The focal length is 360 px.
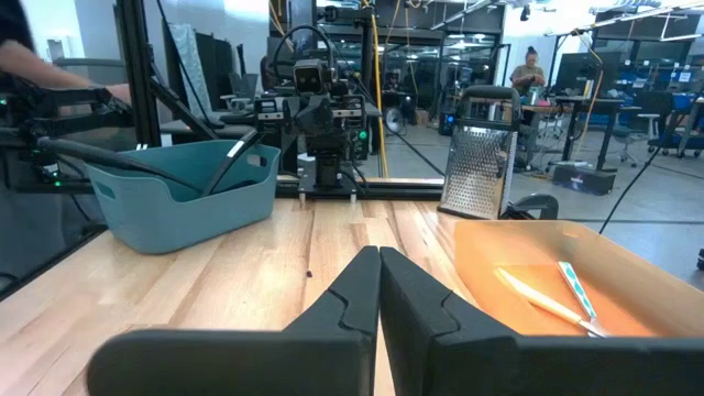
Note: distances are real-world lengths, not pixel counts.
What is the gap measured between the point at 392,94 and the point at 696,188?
432.6 centimetres

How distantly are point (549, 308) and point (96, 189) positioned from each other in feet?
2.040

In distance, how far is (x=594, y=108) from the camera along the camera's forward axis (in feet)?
13.750

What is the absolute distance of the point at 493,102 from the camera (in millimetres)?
659

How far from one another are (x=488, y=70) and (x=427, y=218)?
589.0 cm

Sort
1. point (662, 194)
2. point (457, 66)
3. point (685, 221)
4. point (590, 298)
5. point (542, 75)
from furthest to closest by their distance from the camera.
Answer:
1. point (457, 66)
2. point (542, 75)
3. point (662, 194)
4. point (685, 221)
5. point (590, 298)

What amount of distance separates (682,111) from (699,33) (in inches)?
41.17

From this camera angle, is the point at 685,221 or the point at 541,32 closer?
the point at 685,221

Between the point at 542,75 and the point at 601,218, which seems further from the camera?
the point at 542,75

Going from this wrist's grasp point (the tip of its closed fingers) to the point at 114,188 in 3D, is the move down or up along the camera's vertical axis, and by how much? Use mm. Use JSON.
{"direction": "up", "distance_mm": 34}

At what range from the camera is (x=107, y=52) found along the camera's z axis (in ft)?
15.826

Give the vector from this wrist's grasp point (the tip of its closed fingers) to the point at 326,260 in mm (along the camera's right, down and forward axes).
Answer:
(-43, 67, 405)

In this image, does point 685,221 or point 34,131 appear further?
point 685,221

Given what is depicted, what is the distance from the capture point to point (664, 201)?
3.701m

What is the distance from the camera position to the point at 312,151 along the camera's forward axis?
74.4 centimetres

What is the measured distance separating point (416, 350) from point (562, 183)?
479.7 centimetres

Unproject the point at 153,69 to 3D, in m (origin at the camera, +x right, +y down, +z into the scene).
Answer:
(-0.374, -0.251, 0.679)

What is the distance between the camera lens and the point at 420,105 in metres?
6.383

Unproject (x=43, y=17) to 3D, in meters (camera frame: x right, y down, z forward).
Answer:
(-4.043, -2.437, 4.689)

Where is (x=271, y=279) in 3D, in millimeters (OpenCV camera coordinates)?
(-99, 102, 457)

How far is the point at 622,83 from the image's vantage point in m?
5.114

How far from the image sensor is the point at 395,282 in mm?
81

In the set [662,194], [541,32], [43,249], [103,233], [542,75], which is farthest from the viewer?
[541,32]

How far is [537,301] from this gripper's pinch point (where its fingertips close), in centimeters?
39.7

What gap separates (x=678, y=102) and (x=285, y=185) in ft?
21.917

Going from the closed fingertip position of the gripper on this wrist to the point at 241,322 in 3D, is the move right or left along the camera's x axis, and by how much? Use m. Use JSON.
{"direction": "left", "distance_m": 0.124}

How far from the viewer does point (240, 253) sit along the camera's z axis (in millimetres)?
521
